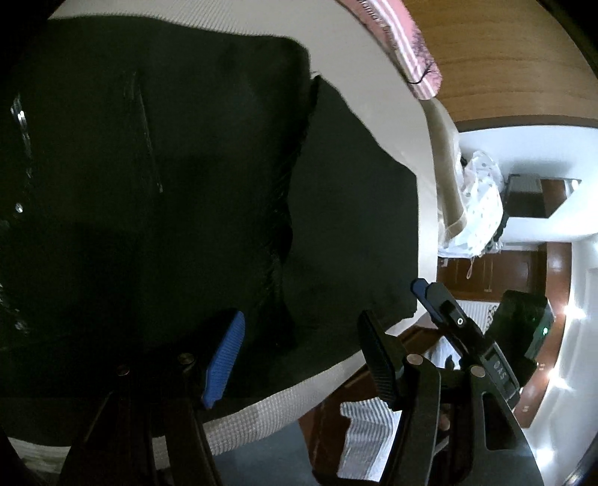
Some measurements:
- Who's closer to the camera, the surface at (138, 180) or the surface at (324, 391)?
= surface at (138, 180)
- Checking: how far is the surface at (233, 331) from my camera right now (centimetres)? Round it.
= 10
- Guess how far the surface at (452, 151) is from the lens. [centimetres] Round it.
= 64
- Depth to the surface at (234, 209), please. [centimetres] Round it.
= 12
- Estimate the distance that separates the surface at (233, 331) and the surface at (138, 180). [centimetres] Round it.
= 8
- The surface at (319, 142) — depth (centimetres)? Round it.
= 16
